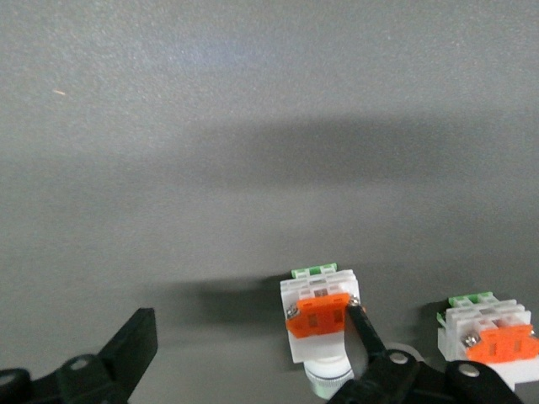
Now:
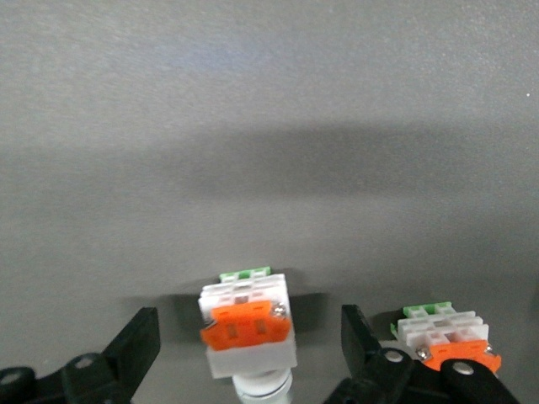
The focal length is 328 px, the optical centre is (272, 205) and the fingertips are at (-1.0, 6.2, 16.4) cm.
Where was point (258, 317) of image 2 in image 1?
[336, 308]
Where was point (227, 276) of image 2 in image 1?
[299, 272]
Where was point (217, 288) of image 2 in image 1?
[293, 283]
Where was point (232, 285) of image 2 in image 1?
[306, 280]
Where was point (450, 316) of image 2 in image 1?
[493, 304]
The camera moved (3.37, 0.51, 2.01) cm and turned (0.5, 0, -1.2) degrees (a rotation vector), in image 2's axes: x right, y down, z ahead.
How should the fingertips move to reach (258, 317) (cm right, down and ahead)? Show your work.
Match in image 1: (336, 308)
Lens distortion: small
With the camera's turn undone = (336, 308) rotated by (-0.5, 0, 1.2) degrees = (334, 312)
Parallax in x = 334 - 258 = 76 px
Pixels from centre = 334 - 272 = 62 px
Depth = (focal length * move right - pixels from centre * move ahead) / parallax = (328 * 3.37 - 62 * 2.01) / 76 = (1105.36 - 124.62) / 76 = 980.74 / 76 = 12.9 cm
Right of the camera = (x - centre x) * depth / focal length = (258 - 272) * 12.9 / 328 = -0.6 cm
Down from the camera = (y - centre y) * depth / focal length = (317 - 205) * 12.9 / 328 = 4.4 cm
Offset = (right, down, depth) - fingertips = (-0.6, 4.4, 12.9) - (-1.0, 6.2, 16.4) = (0.4, -1.8, -3.5) cm
Would closing now pinch that exact spot? no
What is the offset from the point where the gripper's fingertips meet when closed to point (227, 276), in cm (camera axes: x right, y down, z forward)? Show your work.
Match in image 1: (299, 272)
Lens distortion: small
With the camera's turn undone = (299, 272) rotated by (-0.5, 0, 1.2) degrees = (298, 276)
Parallax in x = 298 - 227 = 71 px
Pixels from centre = 298 - 272 = 26 px
Depth = (focal length * move right - pixels from centre * move ahead) / parallax = (328 * 3.37 - 26 * 2.01) / 71 = (1105.36 - 52.26) / 71 = 1053.1 / 71 = 14.8 cm
Right of the camera = (x - centre x) * depth / focal length = (227 - 272) * 14.8 / 328 = -2.0 cm
Down from the camera = (y - centre y) * depth / focal length = (276 - 205) * 14.8 / 328 = 3.2 cm
Offset = (right, down, depth) - fingertips = (-2.0, 3.2, 14.8) - (-1.0, 6.2, 16.4) = (-1.0, -3.0, -1.6) cm
Would closing now pinch that exact spot? no
